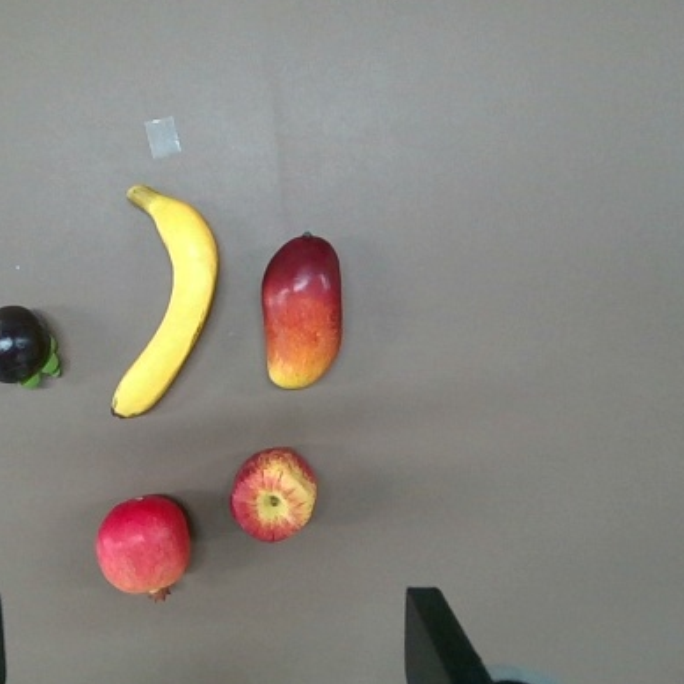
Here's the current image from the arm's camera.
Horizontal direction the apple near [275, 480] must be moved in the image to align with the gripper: left.
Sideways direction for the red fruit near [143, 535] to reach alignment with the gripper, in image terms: right.
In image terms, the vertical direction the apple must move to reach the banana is up.
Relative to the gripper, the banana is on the left.
